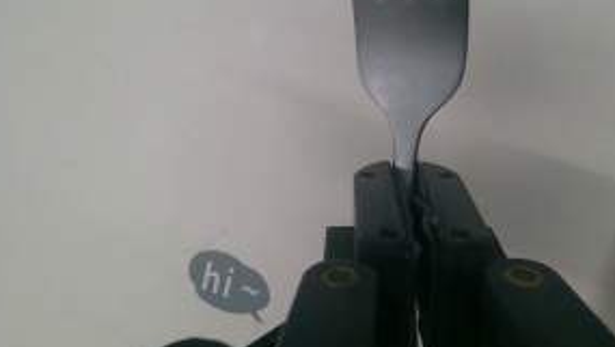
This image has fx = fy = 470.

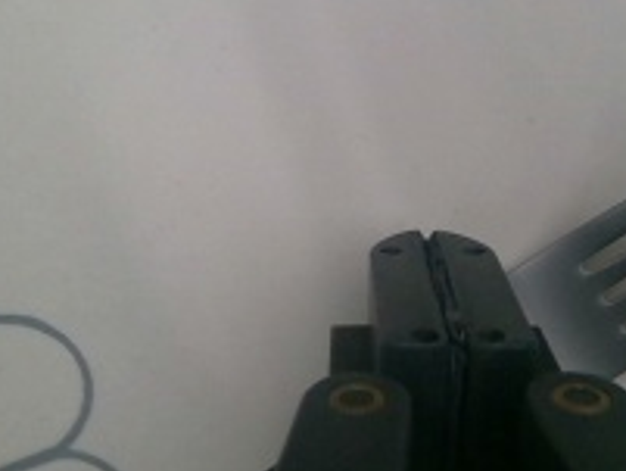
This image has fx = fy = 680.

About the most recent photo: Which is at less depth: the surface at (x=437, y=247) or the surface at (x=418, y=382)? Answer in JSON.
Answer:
{"answer": "surface at (x=418, y=382)"}
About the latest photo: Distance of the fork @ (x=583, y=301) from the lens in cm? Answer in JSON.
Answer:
{"answer_cm": 10.5}
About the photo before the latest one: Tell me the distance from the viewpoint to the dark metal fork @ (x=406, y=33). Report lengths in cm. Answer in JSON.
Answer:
{"answer_cm": 9.1}
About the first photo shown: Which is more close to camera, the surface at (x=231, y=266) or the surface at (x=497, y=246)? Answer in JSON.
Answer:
{"answer": "surface at (x=497, y=246)"}
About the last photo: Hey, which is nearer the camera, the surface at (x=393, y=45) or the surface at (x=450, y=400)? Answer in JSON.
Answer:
{"answer": "surface at (x=450, y=400)"}
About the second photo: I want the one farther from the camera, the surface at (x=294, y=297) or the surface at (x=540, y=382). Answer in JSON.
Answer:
{"answer": "surface at (x=294, y=297)"}
